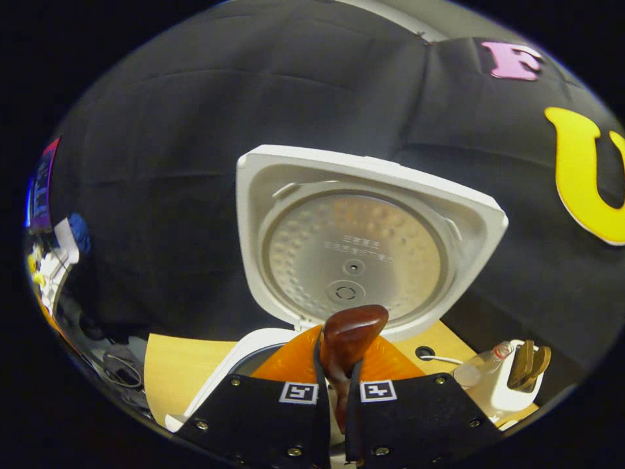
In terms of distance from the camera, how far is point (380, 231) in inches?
6.32

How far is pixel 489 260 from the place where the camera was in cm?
34.1

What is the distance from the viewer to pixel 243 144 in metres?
0.643

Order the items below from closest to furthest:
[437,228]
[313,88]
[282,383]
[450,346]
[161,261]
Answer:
1. [282,383]
2. [437,228]
3. [450,346]
4. [161,261]
5. [313,88]

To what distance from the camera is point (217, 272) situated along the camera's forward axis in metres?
0.559

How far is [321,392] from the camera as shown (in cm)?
6.2

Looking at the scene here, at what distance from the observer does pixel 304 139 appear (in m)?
0.736

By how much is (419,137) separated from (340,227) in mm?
459

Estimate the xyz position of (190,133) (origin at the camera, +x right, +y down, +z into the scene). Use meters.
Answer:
(-0.420, -0.380, 0.531)

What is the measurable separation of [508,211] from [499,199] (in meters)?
0.038

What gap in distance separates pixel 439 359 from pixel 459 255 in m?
0.410

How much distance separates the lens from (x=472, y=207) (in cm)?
12.0

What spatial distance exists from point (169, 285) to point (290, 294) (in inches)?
20.15

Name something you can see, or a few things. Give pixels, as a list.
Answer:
- white toaster [507, 391]
- water bottle [478, 369]

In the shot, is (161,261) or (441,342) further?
(161,261)

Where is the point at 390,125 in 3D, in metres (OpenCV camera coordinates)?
(0.212, -0.355, 0.488)

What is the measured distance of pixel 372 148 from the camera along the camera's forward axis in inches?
21.56

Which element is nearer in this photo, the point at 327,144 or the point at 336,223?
the point at 336,223
